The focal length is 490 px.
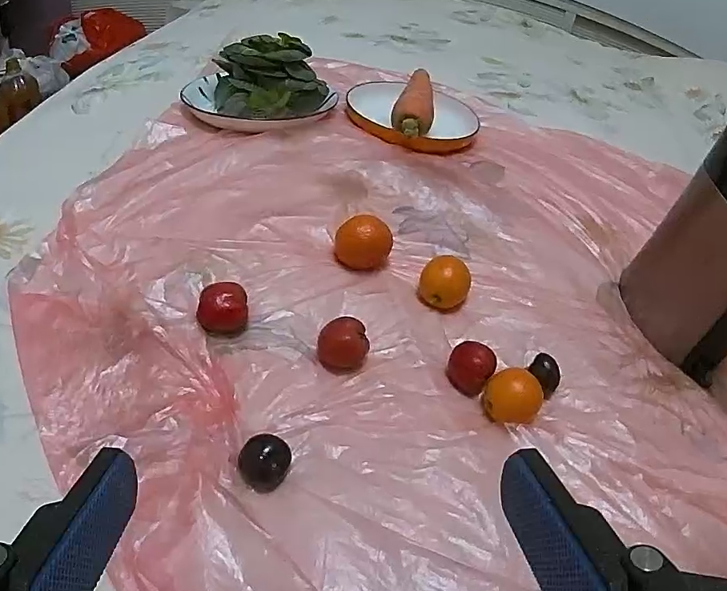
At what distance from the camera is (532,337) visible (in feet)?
1.180

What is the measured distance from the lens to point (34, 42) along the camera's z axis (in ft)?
4.693

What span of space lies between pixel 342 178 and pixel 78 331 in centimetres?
27.6

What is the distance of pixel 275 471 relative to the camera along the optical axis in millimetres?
245

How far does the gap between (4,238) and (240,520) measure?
0.319 meters

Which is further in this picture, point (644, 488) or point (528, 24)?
point (528, 24)

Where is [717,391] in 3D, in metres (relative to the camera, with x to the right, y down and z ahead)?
(0.339, 0.084, 0.371)

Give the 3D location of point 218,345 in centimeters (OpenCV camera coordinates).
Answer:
(-9.3, 3.2, 30.5)

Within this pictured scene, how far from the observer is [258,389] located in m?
0.289

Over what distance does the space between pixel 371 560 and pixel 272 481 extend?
6.8 centimetres

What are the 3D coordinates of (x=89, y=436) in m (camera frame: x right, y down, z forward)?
(-0.155, 0.079, 0.239)

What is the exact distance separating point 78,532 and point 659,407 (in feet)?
1.257

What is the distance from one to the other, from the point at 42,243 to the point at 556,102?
2.685 feet

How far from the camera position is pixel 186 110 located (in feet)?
1.744

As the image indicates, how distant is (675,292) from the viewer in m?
0.383

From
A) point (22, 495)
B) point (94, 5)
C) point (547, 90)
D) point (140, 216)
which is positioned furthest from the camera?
point (94, 5)

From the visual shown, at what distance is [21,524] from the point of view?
19.7 cm

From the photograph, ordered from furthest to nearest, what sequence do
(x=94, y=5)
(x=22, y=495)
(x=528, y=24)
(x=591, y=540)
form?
(x=94, y=5)
(x=528, y=24)
(x=22, y=495)
(x=591, y=540)

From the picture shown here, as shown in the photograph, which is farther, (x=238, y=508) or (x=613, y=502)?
(x=613, y=502)

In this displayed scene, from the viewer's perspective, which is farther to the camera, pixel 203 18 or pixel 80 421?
pixel 203 18

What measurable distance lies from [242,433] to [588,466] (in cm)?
21.6

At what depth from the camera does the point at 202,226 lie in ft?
1.244

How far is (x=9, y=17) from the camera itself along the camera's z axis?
1343 mm
